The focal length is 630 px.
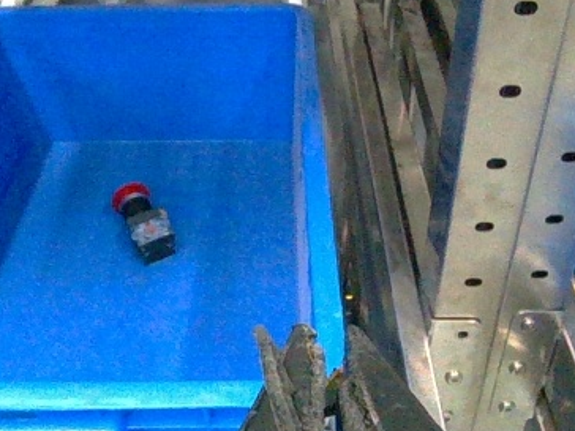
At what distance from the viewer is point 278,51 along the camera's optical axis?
2.246 ft

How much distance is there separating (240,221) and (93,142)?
22.3cm

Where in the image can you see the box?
(10,395)

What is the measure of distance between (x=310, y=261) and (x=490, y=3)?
174 millimetres

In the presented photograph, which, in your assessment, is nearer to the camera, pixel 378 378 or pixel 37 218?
pixel 378 378

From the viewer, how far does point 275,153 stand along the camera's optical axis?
2.431ft

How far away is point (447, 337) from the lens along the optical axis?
467 mm

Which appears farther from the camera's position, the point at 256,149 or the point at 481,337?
the point at 256,149

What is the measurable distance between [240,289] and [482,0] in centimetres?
35.3

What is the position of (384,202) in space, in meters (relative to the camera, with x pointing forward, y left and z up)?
(0.608, -0.093, 0.012)

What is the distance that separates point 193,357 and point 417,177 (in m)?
0.286

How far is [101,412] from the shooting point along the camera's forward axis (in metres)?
0.327

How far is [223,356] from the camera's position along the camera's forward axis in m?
0.522

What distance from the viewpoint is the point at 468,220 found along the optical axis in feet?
1.298

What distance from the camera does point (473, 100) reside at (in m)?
0.336

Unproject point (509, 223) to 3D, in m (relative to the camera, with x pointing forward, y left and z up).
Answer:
(0.400, -0.140, -0.005)

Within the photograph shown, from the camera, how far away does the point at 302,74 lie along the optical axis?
1.791 ft

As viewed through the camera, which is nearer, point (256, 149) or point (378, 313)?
point (378, 313)
